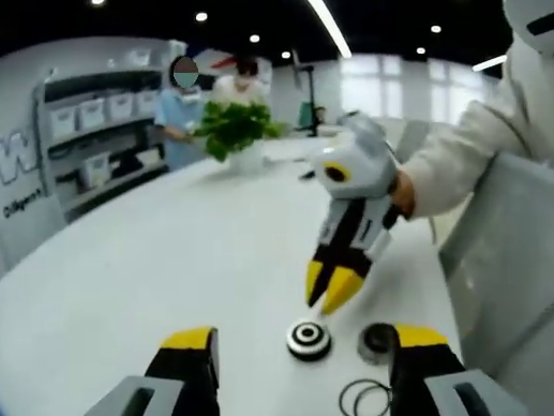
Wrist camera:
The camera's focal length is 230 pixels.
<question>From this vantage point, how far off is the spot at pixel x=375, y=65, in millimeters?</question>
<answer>3688 millimeters</answer>
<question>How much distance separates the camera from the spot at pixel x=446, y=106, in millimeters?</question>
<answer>3288 millimeters</answer>
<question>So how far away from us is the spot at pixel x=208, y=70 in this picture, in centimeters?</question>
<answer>274.3 centimeters</answer>
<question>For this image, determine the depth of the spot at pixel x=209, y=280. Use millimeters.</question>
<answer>308 millimeters</answer>
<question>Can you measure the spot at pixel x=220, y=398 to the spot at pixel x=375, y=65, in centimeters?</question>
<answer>512.6 centimeters</answer>
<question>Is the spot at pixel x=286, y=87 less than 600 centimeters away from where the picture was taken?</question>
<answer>yep</answer>
